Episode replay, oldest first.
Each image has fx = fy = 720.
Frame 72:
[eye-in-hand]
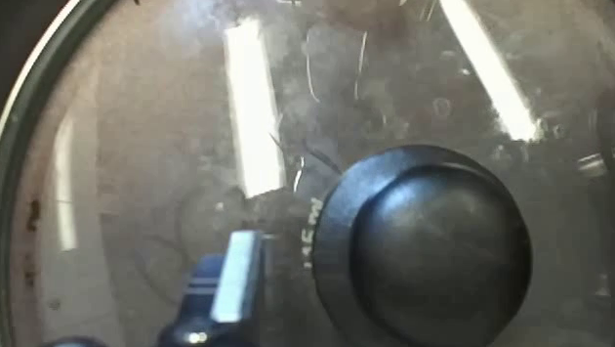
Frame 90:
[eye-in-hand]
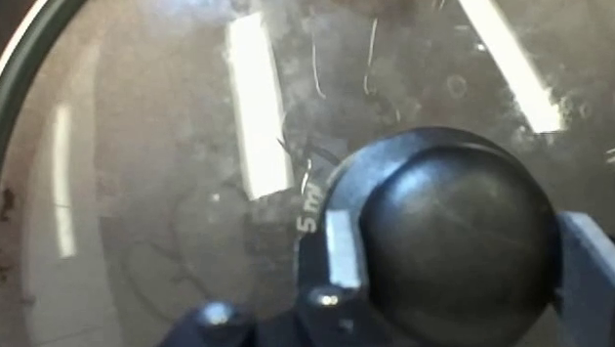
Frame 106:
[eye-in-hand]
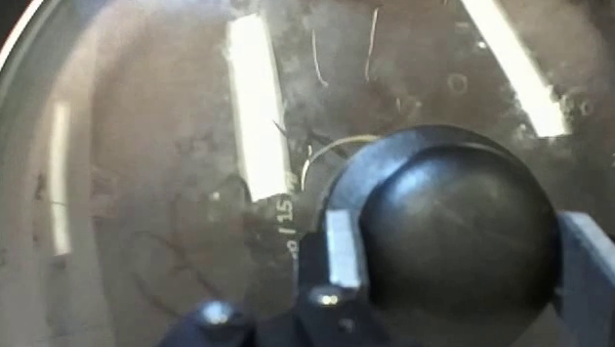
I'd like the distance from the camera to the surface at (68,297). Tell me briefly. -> Its depth is about 231 millimeters.
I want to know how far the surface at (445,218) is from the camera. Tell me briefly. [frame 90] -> I'd estimate 158 millimeters.
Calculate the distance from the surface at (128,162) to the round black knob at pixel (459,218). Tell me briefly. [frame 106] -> Around 115 millimeters, point to point.
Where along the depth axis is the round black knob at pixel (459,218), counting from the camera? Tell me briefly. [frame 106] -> Somewhere near 159 millimeters.
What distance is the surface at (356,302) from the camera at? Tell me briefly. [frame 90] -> About 124 millimeters.
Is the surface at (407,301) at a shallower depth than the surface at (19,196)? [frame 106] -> yes
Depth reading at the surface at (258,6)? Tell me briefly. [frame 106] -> It's roughly 230 millimeters from the lens.
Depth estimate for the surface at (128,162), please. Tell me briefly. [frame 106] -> About 229 millimeters from the camera.
